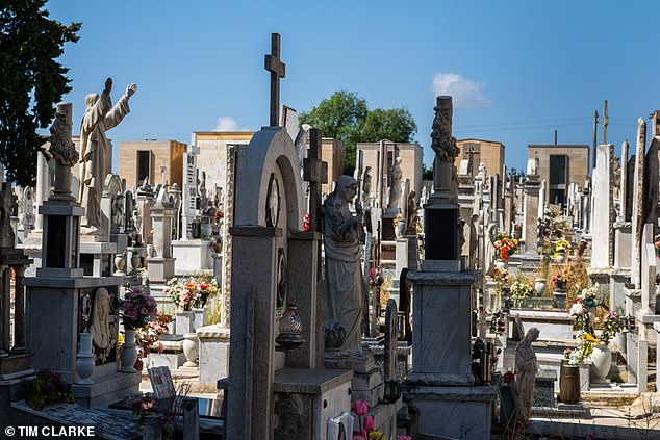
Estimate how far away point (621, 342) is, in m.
15.56
